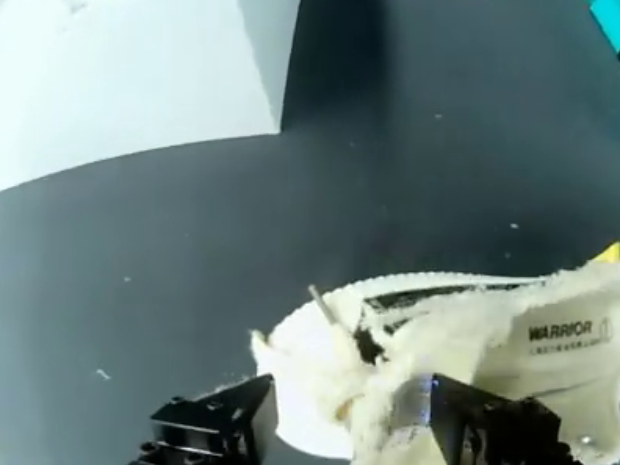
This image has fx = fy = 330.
**Is it the point at (425, 47) or the point at (526, 342) that's farther from the camera?**
The more distant is the point at (425, 47).

**Is it the point at (313, 362) or the point at (219, 443) that's farther from the camera?**
The more distant is the point at (313, 362).

**From where this photo was taken, how far away is the point at (608, 115) in inches?**
It's roughly 9 in from the lens.

**Would the point at (248, 179) be more than 20 in from the camera in this shot?**
no

**Along the viewing direction, how far away is the point at (368, 268) in inches?**
The point at (368, 268) sits about 8 in away.

